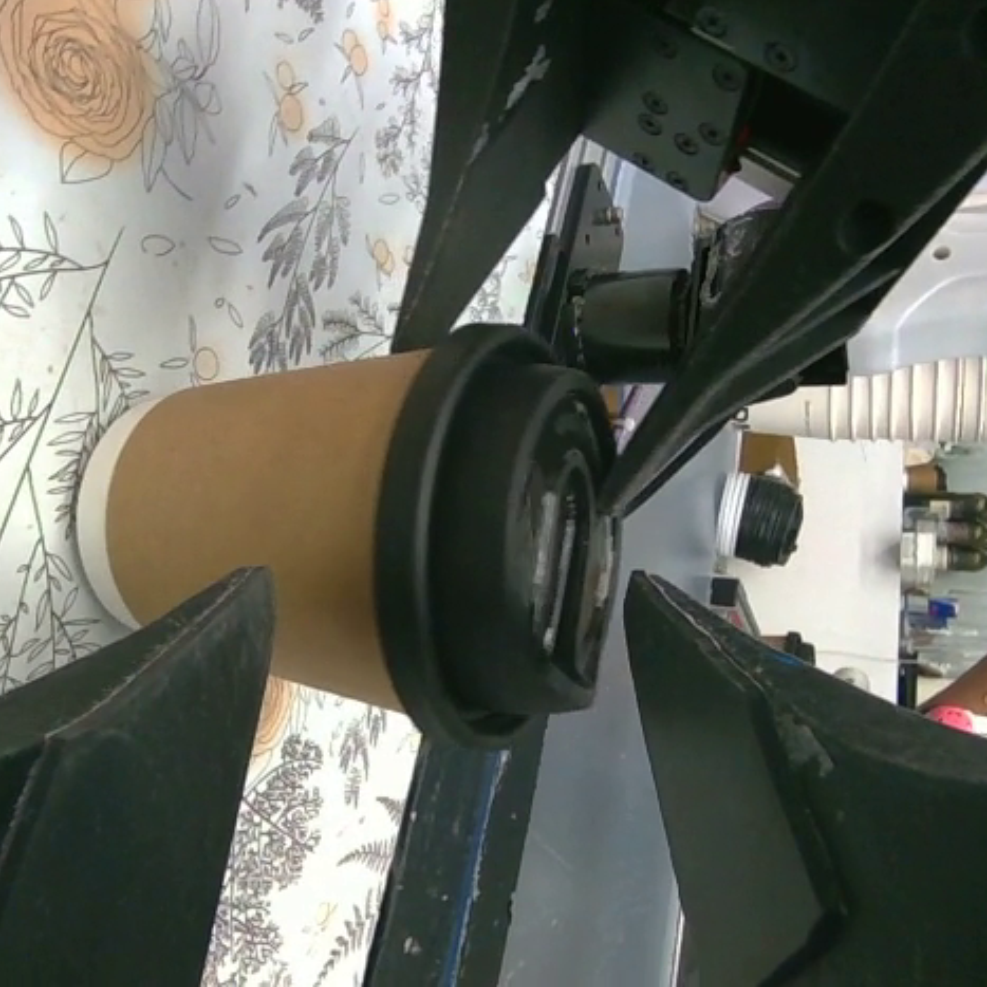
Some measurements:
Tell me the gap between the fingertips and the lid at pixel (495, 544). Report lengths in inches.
0.6 in
